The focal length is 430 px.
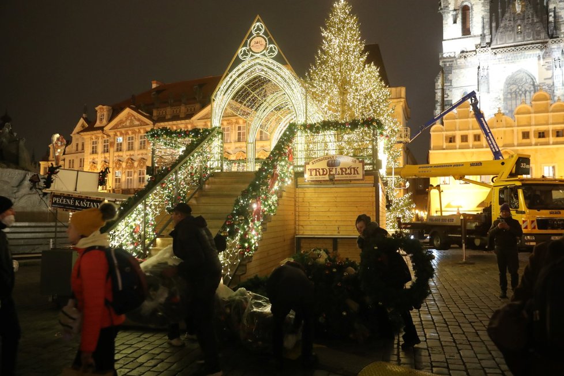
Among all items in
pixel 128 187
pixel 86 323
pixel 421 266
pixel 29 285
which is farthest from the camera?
pixel 128 187

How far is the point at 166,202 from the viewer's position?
11.1m

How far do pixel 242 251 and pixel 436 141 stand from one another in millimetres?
34080

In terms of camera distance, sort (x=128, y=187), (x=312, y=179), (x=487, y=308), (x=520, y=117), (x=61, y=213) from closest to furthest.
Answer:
(x=487, y=308)
(x=312, y=179)
(x=61, y=213)
(x=520, y=117)
(x=128, y=187)

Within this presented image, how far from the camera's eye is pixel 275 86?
16656 mm

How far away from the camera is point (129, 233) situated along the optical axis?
895 cm

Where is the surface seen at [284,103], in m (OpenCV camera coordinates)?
(0.11, -3.57, 18.36)

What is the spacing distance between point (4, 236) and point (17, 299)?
636 centimetres

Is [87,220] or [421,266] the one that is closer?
[87,220]

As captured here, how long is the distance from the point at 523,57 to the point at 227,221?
53.0 metres

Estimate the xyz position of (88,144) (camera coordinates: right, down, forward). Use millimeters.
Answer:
(-24592, -5534, 55281)

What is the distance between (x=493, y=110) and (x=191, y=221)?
51517mm

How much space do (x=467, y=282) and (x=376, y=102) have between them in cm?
1605

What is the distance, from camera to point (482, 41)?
53.9m

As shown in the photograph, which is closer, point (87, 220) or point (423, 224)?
point (87, 220)

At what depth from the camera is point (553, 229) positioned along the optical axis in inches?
647

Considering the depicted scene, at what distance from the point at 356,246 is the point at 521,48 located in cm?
4824

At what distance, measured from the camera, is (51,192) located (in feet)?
41.6

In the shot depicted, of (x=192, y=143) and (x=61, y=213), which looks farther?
(x=61, y=213)

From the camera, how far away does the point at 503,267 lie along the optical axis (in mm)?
9484

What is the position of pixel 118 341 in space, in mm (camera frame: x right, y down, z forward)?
(-2258, 2115, 6008)

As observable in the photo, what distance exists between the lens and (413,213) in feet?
115

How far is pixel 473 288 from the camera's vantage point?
10.5 m
